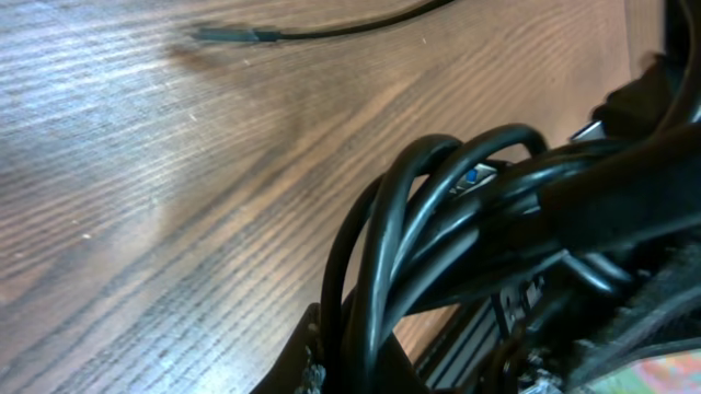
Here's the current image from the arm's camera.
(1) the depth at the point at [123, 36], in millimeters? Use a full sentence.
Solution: The camera sees the point at [123, 36] at a depth of 152 millimetres.
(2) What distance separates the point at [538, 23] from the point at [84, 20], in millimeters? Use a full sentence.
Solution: The point at [538, 23] and the point at [84, 20] are 452 millimetres apart.
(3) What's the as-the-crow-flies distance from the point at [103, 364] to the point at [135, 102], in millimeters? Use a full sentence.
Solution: The actual distance between the point at [103, 364] and the point at [135, 102] is close to 115 millimetres.
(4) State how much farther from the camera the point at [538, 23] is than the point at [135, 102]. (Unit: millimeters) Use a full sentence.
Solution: Compared with the point at [135, 102], the point at [538, 23] is farther from the lens by 264 millimetres.
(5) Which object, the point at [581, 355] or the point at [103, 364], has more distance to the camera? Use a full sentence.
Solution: Checking the point at [581, 355] against the point at [103, 364], the farther from the camera turns out to be the point at [103, 364].
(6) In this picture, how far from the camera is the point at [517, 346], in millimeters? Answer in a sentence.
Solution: The distance from the camera to the point at [517, 346] comes out to 105 millimetres.
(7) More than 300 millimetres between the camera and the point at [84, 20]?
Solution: no
